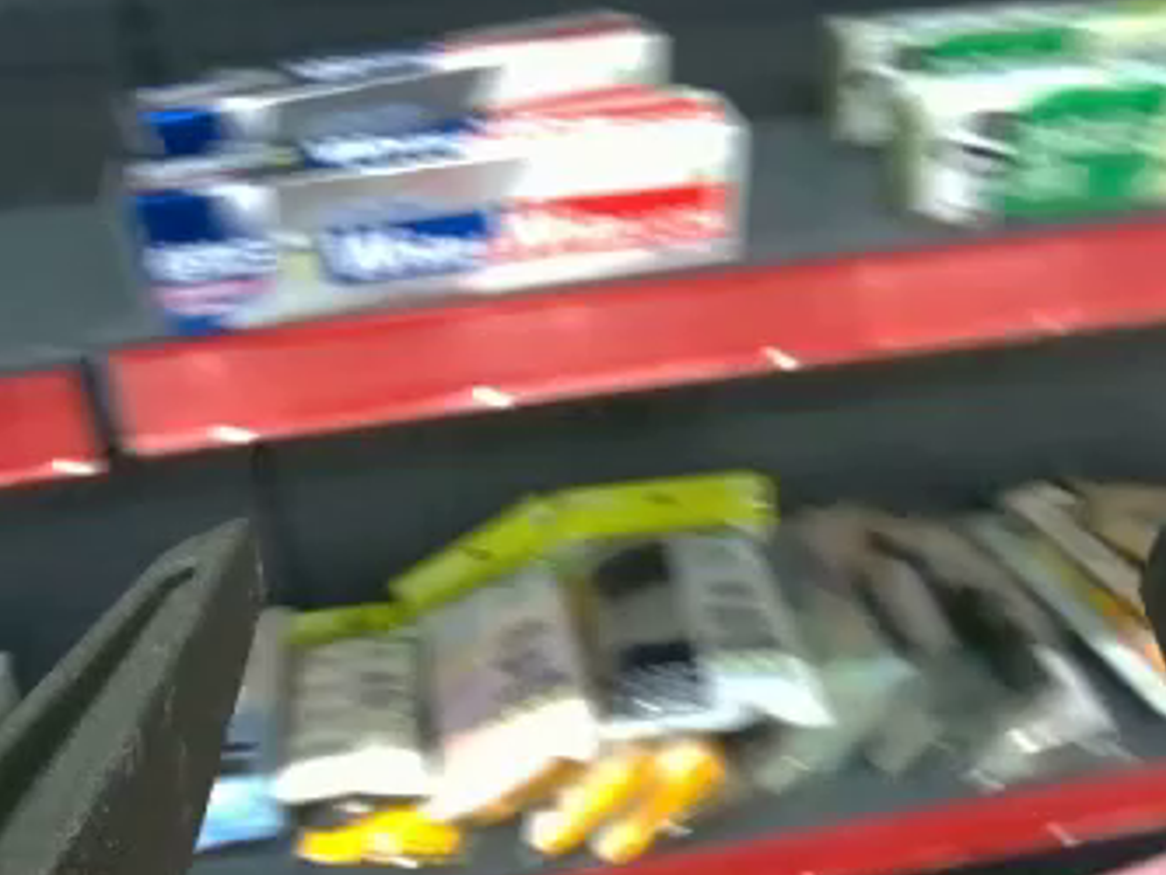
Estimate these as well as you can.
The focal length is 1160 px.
the toothpaste box at <586, 187> measured width (centimeters): 5.7
max dimension of the toothpaste box at <586, 187> (centimeters): 24.3
camera depth of the toothpaste box at <586, 187> (centimeters): 47.4
